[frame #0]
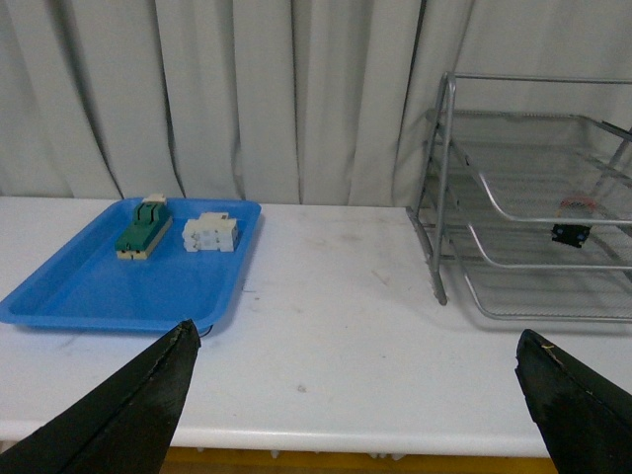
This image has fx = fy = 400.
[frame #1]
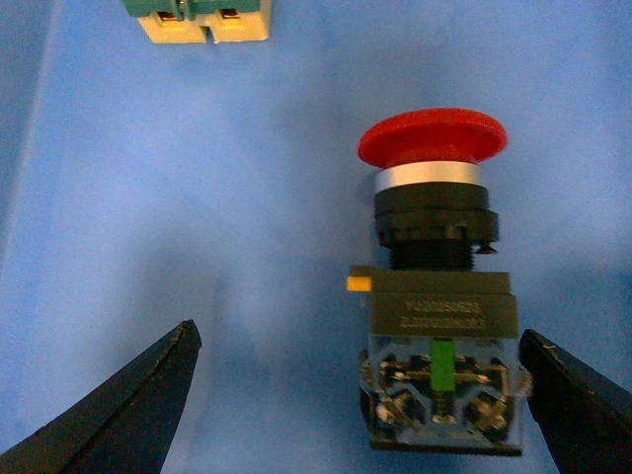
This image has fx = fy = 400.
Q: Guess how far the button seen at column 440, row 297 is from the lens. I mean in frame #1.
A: approx. 0.088 meters
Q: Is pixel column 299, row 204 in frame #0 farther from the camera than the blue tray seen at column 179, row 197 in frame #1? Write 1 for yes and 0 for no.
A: 1
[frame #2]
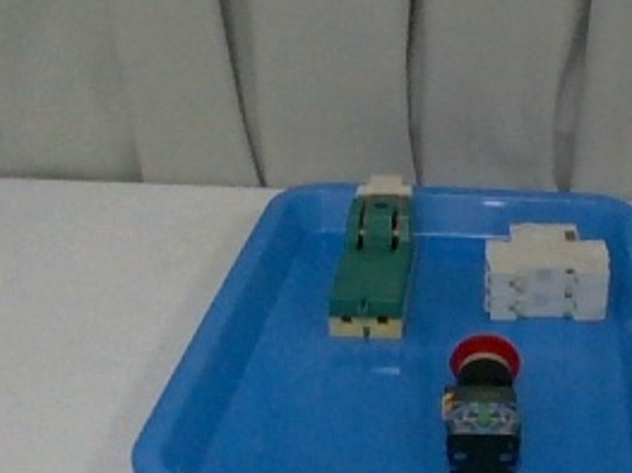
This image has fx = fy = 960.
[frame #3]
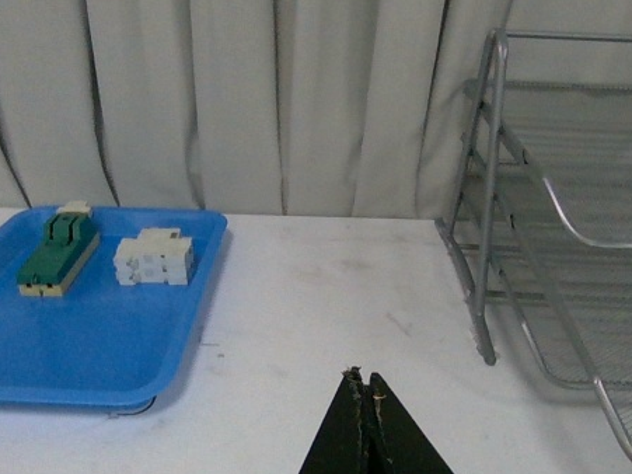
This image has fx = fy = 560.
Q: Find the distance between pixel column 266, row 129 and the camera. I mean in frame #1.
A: approx. 0.136 meters
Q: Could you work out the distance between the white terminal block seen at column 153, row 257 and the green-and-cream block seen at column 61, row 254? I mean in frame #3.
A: approx. 0.105 meters
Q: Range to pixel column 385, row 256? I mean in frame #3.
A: approx. 0.676 meters
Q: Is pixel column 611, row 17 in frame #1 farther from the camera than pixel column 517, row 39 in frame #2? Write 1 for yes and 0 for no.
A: 0
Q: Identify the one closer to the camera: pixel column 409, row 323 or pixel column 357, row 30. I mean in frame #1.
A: pixel column 409, row 323
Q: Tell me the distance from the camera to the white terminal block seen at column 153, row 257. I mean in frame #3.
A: approx. 0.591 meters
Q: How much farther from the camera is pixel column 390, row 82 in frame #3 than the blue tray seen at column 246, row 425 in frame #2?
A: 0.125 meters
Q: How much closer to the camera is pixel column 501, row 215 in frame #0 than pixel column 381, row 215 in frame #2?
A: 0.243 meters
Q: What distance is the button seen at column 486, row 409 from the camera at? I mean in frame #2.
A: approx. 0.464 meters
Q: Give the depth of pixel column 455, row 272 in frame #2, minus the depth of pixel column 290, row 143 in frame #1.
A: 0.510 meters
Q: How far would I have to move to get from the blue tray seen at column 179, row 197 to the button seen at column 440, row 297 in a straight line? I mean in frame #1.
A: approx. 0.091 meters
